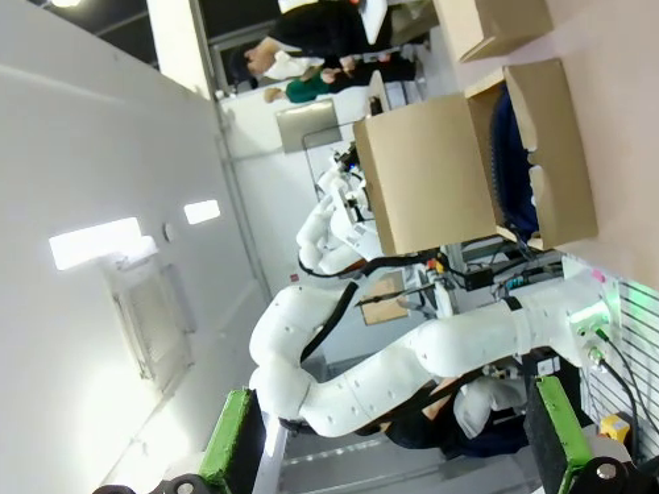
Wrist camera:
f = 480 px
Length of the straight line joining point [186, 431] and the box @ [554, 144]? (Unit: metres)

Close to 3.090 metres.

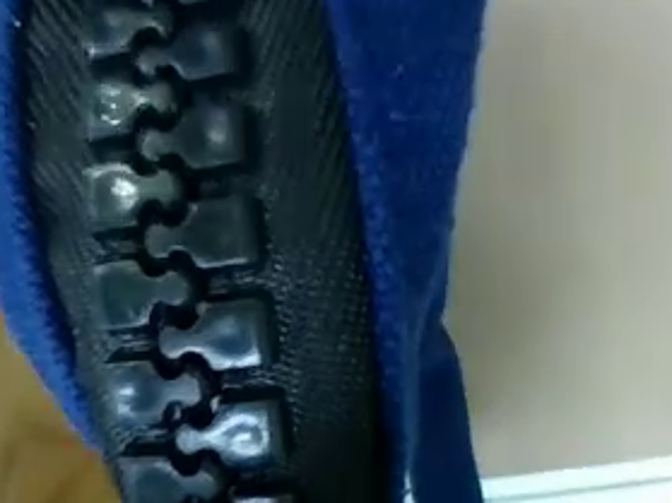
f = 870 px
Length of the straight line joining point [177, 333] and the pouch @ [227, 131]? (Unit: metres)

Close to 0.016 metres.

